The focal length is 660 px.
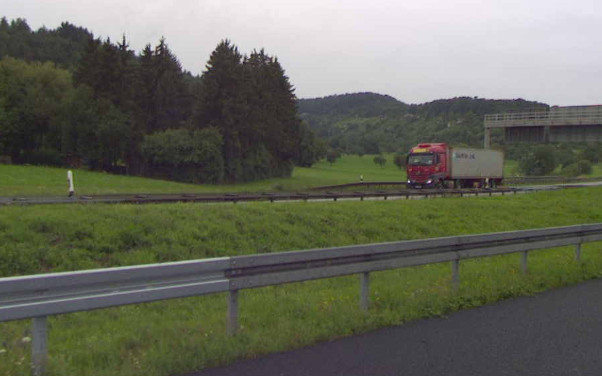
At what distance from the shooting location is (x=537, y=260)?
12518 mm

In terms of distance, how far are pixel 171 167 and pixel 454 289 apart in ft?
220

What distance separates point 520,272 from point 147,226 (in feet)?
18.3

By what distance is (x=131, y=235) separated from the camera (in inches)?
390

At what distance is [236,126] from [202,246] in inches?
2614

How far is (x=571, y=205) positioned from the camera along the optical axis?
972 inches

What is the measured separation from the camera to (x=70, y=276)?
8.29m

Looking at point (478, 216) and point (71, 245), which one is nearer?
point (71, 245)

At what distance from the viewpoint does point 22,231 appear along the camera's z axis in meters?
8.82

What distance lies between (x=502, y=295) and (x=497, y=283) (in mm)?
208

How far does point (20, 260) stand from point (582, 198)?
23.9 meters

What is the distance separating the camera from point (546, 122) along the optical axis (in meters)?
83.5

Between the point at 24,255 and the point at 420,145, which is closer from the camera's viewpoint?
the point at 24,255

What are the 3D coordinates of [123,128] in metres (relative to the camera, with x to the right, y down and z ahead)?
(-20.43, -6.58, 73.60)

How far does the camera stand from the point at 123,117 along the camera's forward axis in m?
73.3

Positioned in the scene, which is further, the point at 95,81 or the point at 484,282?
the point at 95,81

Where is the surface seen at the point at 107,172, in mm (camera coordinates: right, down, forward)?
(-20127, -1583, 66456)

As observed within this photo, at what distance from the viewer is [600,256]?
12666 mm

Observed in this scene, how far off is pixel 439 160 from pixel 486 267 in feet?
150

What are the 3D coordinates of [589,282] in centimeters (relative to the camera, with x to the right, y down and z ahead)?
(408, 130, 1021)

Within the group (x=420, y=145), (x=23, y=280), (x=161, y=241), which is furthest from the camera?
(x=420, y=145)

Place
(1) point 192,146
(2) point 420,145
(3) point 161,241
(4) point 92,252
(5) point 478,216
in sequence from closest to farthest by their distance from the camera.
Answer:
1. (4) point 92,252
2. (3) point 161,241
3. (5) point 478,216
4. (2) point 420,145
5. (1) point 192,146

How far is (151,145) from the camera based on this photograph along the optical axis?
239 feet
